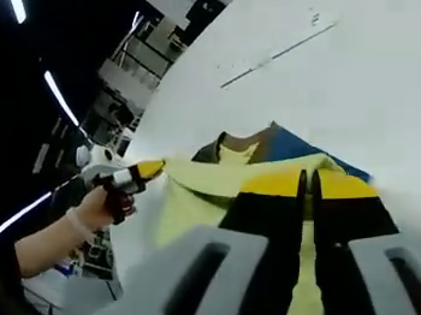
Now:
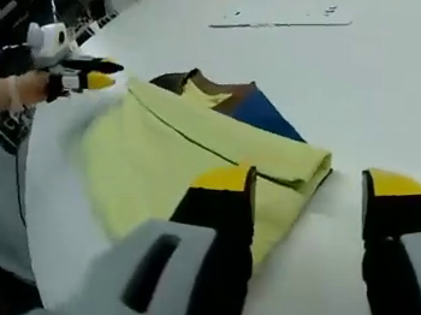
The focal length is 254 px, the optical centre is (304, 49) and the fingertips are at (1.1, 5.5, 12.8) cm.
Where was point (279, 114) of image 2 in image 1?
[304, 142]
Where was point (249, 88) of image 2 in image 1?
[271, 129]
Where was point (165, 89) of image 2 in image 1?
[205, 163]
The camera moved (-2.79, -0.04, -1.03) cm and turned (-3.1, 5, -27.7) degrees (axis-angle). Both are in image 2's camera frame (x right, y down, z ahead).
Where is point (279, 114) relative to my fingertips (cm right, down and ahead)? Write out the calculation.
Match in image 1: (304, 142)
Lens distortion: small
Without the rotation = (304, 142) rotated by (3.1, -5, 27.7) degrees = (243, 112)
Parallax in x = 243 - 279 = -36 px
Pixels from centre = 243 - 304 = -61 px
Depth = (focal length * move right - pixels from centre * move ahead) / parallax = (254 * (-2.79) - (-61) * (-1.03)) / (-36) = (-708.66 - 62.83) / (-36) = -771.49 / (-36) = 21.4 cm
Right of the camera = (x - centre x) * depth / focal length = (279 - 304) * 21.4 / 254 = -2.1 cm
Down from the camera = (y - centre y) * depth / focal length = (114 - 49) * 21.4 / 254 = 5.5 cm
Offset = (right, down, depth) - fingertips = (-2.1, 5.5, 21.4) - (1.1, 5.5, 12.8) = (-3.2, 0.0, 8.6) cm
Would the fingertips close on that exact spot? no
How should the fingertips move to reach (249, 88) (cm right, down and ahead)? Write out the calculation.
Match in image 1: (271, 129)
Lens distortion: small
Without the rotation = (271, 129) rotated by (3.1, -5, 27.7) degrees = (219, 86)
Parallax in x = 219 - 249 = -30 px
Pixels from centre = 219 - 304 = -85 px
Depth = (focal length * move right - pixels from centre * move ahead) / parallax = (254 * (-2.79) - (-85) * (-1.03)) / (-30) = (-708.66 - 87.55) / (-30) = -796.21 / (-30) = 26.5 cm
Right of the camera = (x - centre x) * depth / focal length = (249 - 304) * 26.5 / 254 = -5.7 cm
Down from the camera = (y - centre y) * depth / focal length = (88 - 49) * 26.5 / 254 = 4.1 cm
Offset = (right, down, depth) - fingertips = (-5.7, 4.1, 26.5) - (1.1, 5.5, 12.8) = (-6.8, -1.4, 13.7) cm
Would the fingertips close on that exact spot? no
